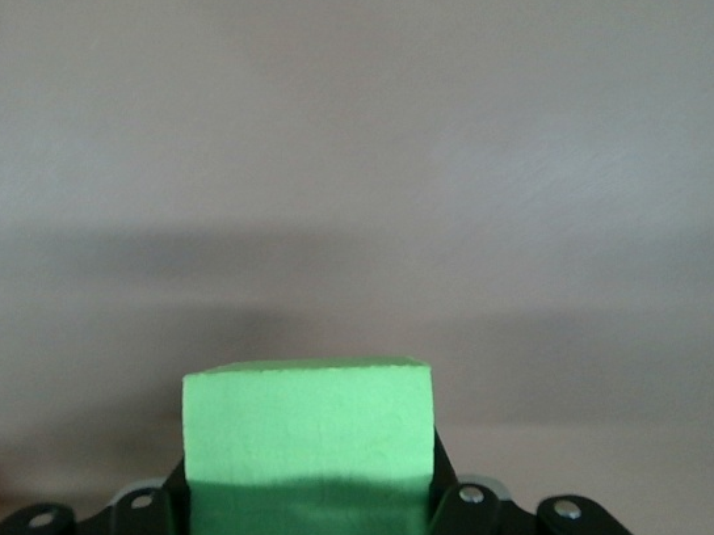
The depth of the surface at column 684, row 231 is 28.8 cm.
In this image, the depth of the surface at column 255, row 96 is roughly 28.9 cm.
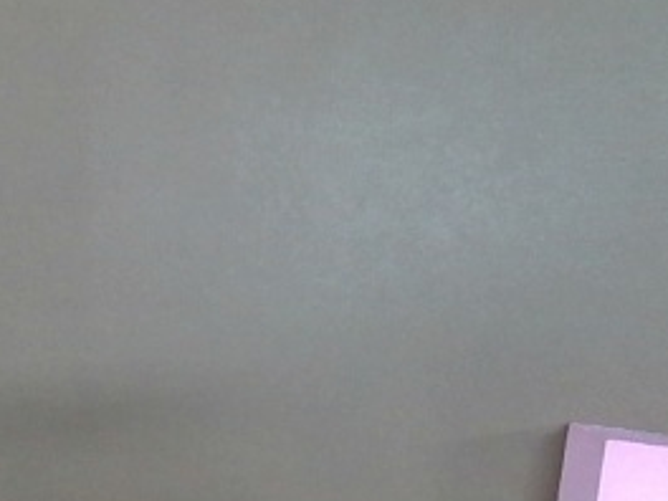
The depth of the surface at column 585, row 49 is 57.7 cm.
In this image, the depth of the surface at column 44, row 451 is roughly 54.0 cm.
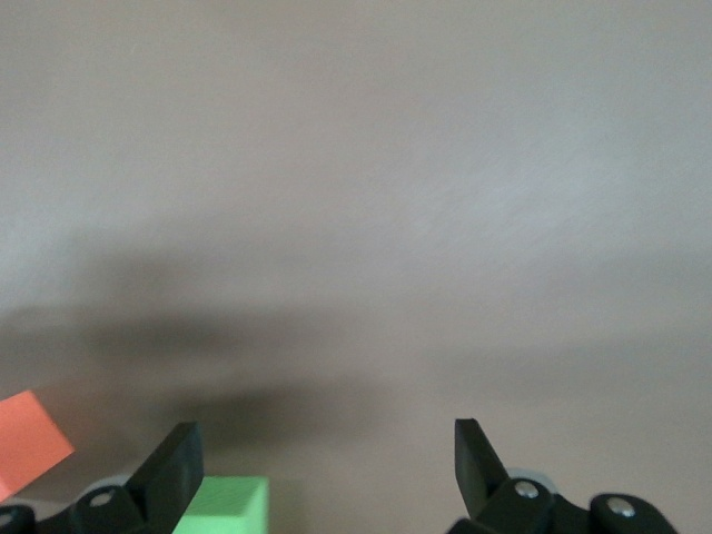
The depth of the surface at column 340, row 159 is 32.4 cm.
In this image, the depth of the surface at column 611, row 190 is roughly 32.3 cm.
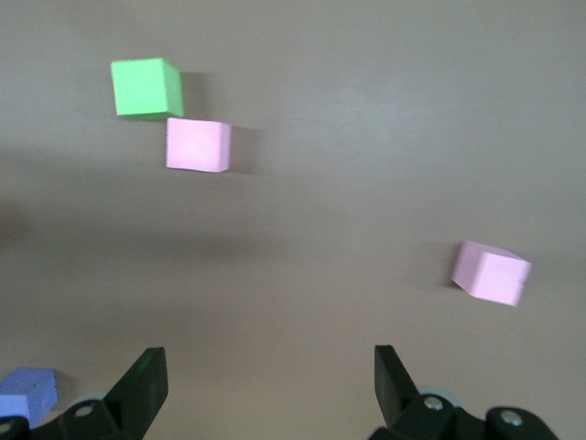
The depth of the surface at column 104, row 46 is 45.4 cm.
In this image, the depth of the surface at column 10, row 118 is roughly 47.3 cm.
